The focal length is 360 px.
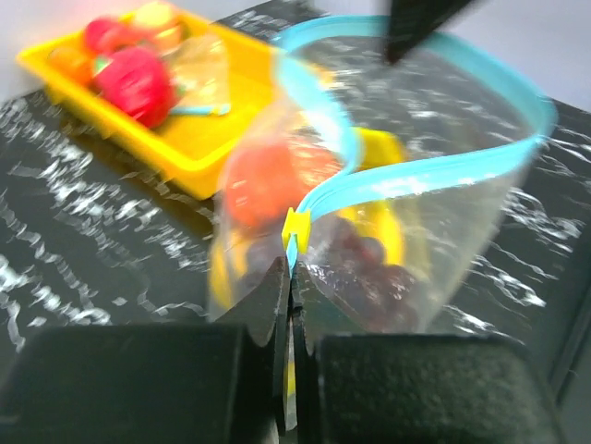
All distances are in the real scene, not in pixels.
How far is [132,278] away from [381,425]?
13.98 inches

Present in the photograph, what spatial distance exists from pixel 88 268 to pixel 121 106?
194 millimetres

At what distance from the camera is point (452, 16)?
0.636 feet

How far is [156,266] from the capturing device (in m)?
0.352

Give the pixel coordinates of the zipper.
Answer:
(416, 180)

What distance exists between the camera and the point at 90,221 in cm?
38.6

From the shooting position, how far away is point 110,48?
0.507 m

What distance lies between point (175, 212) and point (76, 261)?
108mm

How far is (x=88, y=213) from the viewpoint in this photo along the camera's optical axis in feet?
1.290

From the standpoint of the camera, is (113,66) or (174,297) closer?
(174,297)

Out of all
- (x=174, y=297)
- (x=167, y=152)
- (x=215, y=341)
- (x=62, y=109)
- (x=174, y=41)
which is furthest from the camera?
(x=174, y=41)

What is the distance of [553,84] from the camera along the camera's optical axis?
593mm

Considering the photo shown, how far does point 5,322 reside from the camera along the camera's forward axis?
0.313 meters

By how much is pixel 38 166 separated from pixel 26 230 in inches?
4.16

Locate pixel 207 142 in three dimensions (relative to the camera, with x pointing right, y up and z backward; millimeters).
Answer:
(-117, 107, -468)

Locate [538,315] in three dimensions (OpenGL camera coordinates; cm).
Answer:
(22.3, -8.3, -32.8)

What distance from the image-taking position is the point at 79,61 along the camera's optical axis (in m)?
0.454

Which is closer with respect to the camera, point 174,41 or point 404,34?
point 404,34
